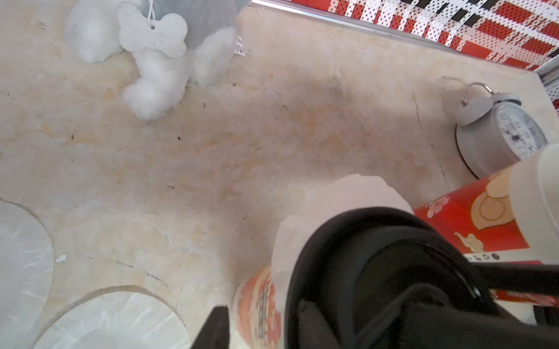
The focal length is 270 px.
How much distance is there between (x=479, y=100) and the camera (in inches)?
16.17

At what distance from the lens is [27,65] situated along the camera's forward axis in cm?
25.1

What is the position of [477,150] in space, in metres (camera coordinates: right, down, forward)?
(0.279, -0.033, 0.410)

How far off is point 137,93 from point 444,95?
0.459 m

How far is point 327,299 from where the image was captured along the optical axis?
0.316 feet

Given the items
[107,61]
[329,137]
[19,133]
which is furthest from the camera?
[329,137]

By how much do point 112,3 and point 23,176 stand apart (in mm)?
156

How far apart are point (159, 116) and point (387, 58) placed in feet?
1.190

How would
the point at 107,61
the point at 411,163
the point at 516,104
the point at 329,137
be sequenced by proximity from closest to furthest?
the point at 107,61, the point at 329,137, the point at 411,163, the point at 516,104

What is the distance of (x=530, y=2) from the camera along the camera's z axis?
0.496 meters

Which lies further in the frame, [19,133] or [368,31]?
[368,31]

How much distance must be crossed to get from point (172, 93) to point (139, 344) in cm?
20.3

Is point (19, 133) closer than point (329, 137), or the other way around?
point (19, 133)

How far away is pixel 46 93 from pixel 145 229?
15.8 centimetres

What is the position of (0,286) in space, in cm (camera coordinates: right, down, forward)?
(-20.8, 7.8, 19.6)

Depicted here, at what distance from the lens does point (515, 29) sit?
0.543m

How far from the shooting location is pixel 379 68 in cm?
43.3

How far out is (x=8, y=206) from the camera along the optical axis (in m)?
0.211

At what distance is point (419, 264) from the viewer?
0.352ft

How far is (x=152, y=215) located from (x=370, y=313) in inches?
8.30

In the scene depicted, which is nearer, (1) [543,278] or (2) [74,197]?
(1) [543,278]

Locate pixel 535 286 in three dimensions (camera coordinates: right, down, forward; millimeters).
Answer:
(99, 41, 116)

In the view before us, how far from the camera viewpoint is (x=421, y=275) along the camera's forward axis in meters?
0.107
